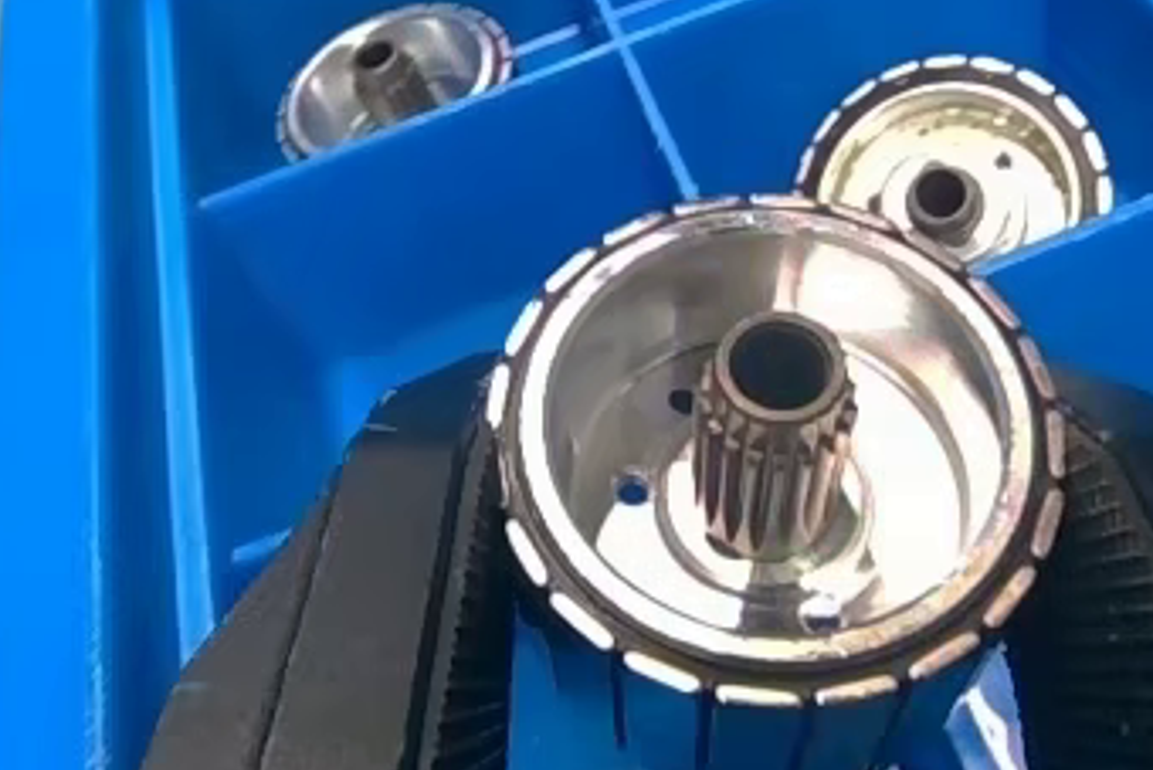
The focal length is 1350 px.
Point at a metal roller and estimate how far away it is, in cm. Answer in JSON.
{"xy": [768, 449], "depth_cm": 7.9}
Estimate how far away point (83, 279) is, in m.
0.133
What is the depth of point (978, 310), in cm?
8.7
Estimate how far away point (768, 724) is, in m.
0.078
